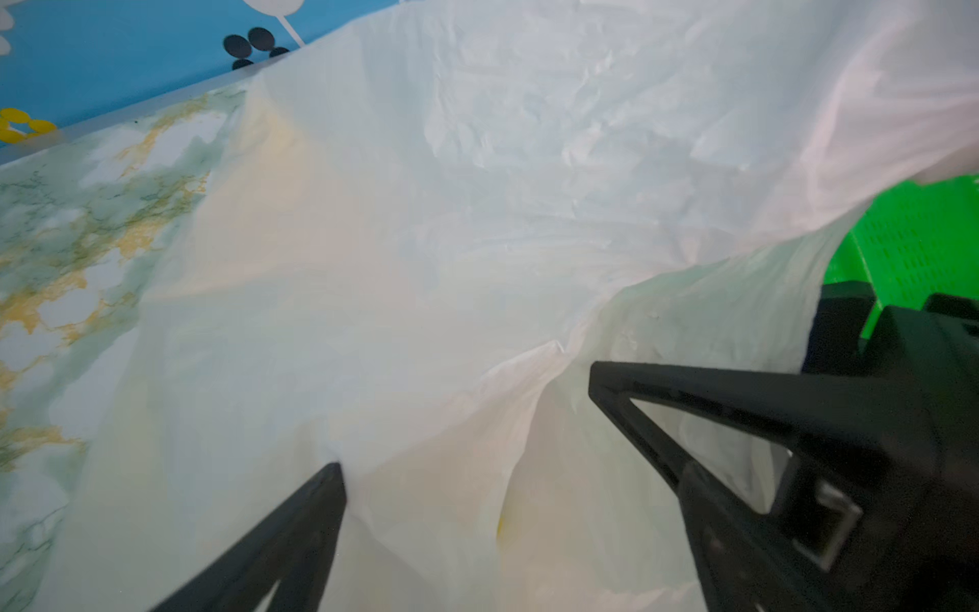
Question: Estimate how much forward motion is left before the fingertips draw even with the green basket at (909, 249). A rough figure will do. Say it as you would aloud.
Answer: twenty centimetres

